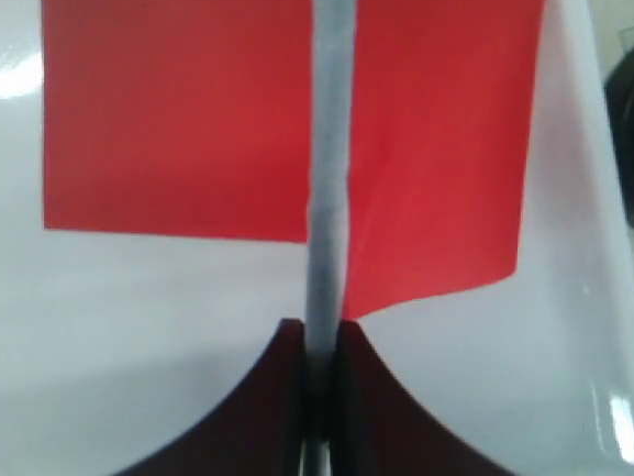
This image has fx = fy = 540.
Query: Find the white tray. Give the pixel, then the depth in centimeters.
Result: (121, 346), 16.2cm
